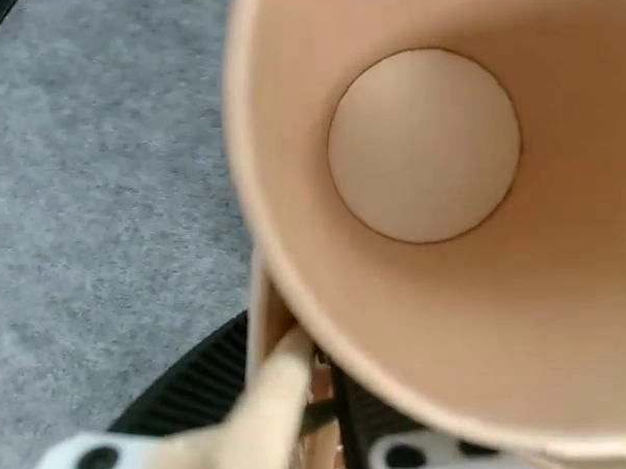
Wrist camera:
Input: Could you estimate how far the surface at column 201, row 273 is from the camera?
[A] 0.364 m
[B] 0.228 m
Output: [B]
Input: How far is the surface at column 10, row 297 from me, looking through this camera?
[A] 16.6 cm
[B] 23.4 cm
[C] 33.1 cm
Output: [B]
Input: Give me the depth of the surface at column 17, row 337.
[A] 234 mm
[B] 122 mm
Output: [A]
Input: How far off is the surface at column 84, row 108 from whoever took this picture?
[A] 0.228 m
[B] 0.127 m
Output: [A]
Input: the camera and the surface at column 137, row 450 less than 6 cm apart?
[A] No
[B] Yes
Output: [A]
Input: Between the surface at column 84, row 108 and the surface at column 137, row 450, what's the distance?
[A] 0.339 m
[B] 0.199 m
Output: [B]
